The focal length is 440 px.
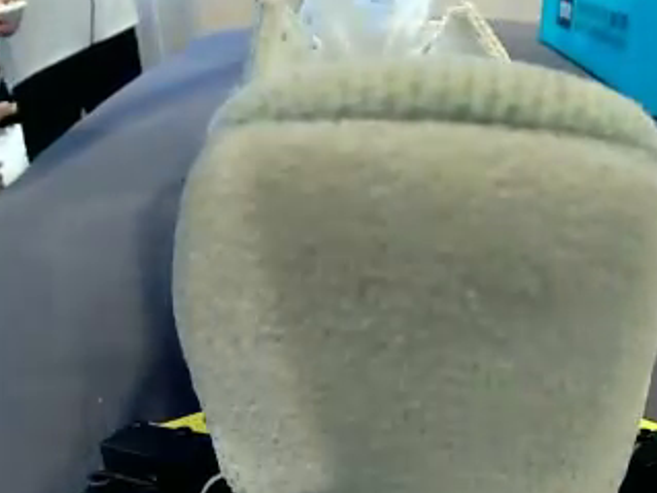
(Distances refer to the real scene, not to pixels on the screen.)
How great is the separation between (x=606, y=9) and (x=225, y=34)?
723mm

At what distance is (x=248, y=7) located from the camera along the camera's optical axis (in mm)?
1729

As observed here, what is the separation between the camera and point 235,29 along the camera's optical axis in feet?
2.80

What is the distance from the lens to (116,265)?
223 millimetres

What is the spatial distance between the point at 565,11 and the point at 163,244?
0.59 metres

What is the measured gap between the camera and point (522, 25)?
0.72m

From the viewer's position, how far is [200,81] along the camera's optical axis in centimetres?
51.2

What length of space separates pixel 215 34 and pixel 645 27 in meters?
0.81

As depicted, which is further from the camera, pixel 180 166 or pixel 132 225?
pixel 180 166

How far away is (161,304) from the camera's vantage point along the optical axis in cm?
19.5

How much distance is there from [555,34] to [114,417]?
686mm

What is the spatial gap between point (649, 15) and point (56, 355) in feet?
1.75

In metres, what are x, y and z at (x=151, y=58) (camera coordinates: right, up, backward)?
(-0.909, 0.895, -1.873)

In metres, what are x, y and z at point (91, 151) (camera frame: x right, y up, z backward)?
(-0.234, 0.088, -0.371)

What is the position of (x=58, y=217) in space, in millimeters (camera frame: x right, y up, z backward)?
(-203, 20, -277)

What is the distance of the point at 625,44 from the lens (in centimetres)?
35.1

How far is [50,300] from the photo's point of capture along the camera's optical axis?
20.6 cm

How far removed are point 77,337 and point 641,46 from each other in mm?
518

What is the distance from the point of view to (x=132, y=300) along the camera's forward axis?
7.83 inches

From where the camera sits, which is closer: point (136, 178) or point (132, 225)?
point (132, 225)
